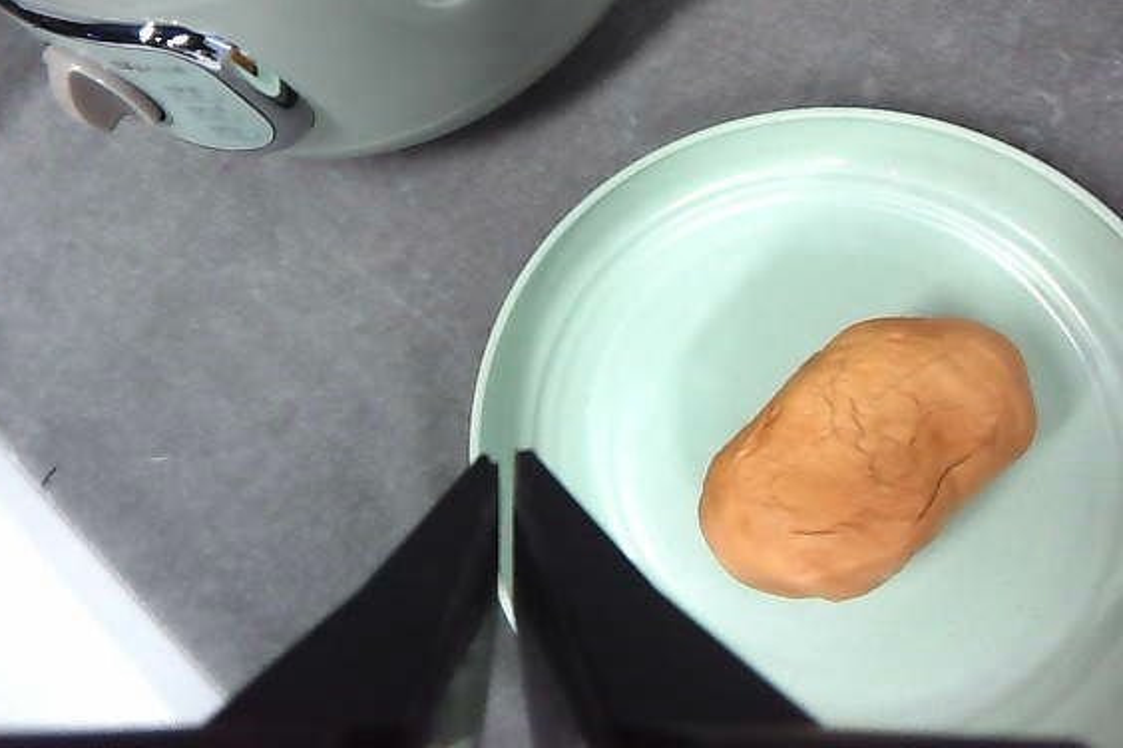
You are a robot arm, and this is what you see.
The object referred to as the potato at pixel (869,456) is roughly 8.8 cm long.
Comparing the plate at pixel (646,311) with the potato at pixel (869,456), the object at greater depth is the plate.
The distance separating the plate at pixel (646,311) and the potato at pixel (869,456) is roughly 9.6 cm.
